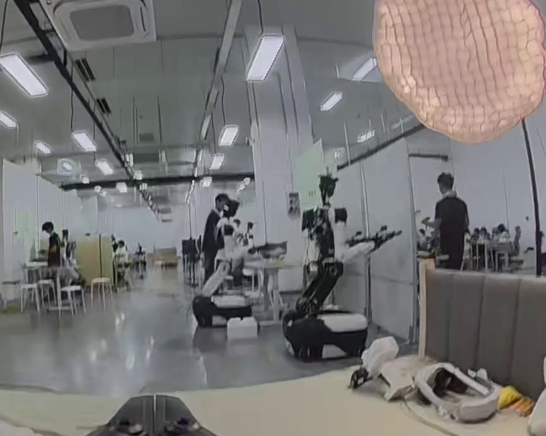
The depth of the spot at pixel x=349, y=172 is 4.32 m.
The straight-line distance between the spot at pixel x=106, y=391 and the spot at pixel x=187, y=341 is 1.45 m.
The straight-line distance between the spot at pixel x=349, y=172 and the spot at pixel x=62, y=346 is 3.76 m.
When the spot at pixel x=62, y=346 and the spot at pixel x=106, y=391 are compared by camera distance, the farther is the spot at pixel x=62, y=346.
The z-distance from the camera to the spot at pixel x=187, y=341 is 3.59 m.
The distance from the camera to the spot at pixel x=354, y=279 is 4.34 m.
A string stretched from the spot at pixel x=159, y=226 to the spot at pixel x=471, y=116 would measure 7.44 m.
The spot at pixel x=471, y=116 appears at a camera distance of 1.46 m.
